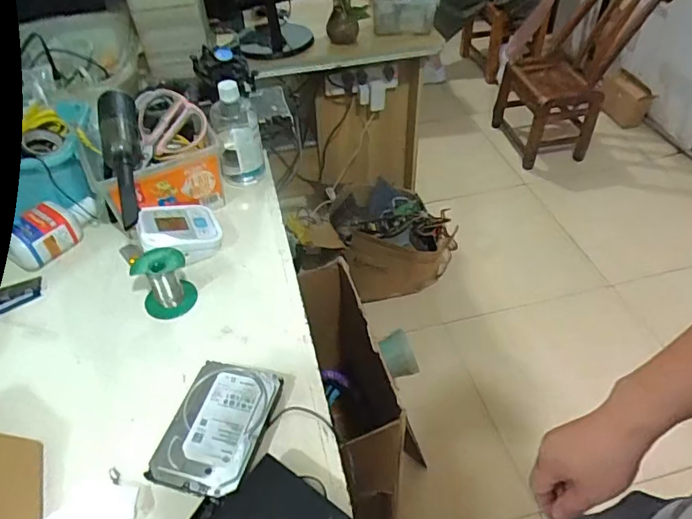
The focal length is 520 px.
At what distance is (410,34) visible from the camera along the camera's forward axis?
1301 millimetres

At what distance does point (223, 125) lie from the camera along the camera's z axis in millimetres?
800

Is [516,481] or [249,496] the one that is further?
[516,481]

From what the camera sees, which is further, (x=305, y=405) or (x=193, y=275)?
(x=193, y=275)

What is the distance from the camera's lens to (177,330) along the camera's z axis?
26.19 inches

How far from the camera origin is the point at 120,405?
597mm

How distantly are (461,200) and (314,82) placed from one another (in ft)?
2.926

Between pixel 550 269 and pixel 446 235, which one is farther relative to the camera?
pixel 550 269

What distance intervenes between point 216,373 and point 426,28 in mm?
1068

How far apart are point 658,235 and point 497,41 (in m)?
1.115

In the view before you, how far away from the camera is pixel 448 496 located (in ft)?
4.219

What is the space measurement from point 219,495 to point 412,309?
1.202 m

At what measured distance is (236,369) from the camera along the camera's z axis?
60.7 centimetres

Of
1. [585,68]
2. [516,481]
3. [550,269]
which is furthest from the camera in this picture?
[585,68]

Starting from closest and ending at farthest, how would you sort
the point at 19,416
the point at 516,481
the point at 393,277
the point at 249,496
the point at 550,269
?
1. the point at 249,496
2. the point at 19,416
3. the point at 516,481
4. the point at 393,277
5. the point at 550,269

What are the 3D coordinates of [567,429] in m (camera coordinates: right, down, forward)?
(0.206, 0.158, 0.485)

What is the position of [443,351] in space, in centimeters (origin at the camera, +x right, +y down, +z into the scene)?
(29.8, 28.2, 159.1)

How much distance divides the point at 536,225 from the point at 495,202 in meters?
0.182

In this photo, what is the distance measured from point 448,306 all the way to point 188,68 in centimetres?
111.3

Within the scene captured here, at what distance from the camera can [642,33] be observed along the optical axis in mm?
1783

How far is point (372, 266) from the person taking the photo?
5.007 feet

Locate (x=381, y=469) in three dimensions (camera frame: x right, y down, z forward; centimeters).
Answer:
(6.0, 34.8, 86.5)

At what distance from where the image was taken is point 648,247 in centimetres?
188.4
